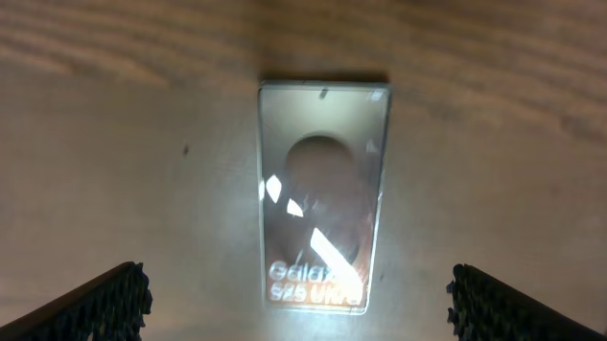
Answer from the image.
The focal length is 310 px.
Query: Where along the depth axis is the spot at pixel (x=547, y=65), counting from the camera?
Result: Relative to the camera, the spot at pixel (x=547, y=65) sits at a depth of 17.6cm.
Query: Would the spot at pixel (x=269, y=287) be more than 50cm from the camera in this shot? (Y/N)
Result: N
Query: Estimate the real-world distance between the spot at pixel (x=143, y=115) and the spot at pixel (x=256, y=88).
Result: The real-world distance between the spot at pixel (x=143, y=115) and the spot at pixel (x=256, y=88) is approximately 7.5cm.
Query: Report the depth value at the spot at pixel (x=143, y=115).
Result: The distance between the lens and the spot at pixel (x=143, y=115) is 19.6cm.
Query: Distance of the spot at pixel (x=297, y=247) from the lens?
Result: Relative to the camera, the spot at pixel (x=297, y=247) sits at a depth of 22.2cm.
Query: What is the distance between the camera and the spot at pixel (x=256, y=88)?
Result: In this image, the depth of the spot at pixel (x=256, y=88) is roughly 18.8cm.
Query: How far do you reckon the spot at pixel (x=266, y=69) is from the spot at pixel (x=269, y=287)?
Result: Measured in 3D, the distance from the spot at pixel (x=266, y=69) to the spot at pixel (x=269, y=287) is 15.7cm.
Query: Checking: how far is the spot at pixel (x=329, y=212) from the spot at pixel (x=547, y=65)?
Result: As the crow flies, the spot at pixel (x=329, y=212) to the spot at pixel (x=547, y=65) is 15.5cm.
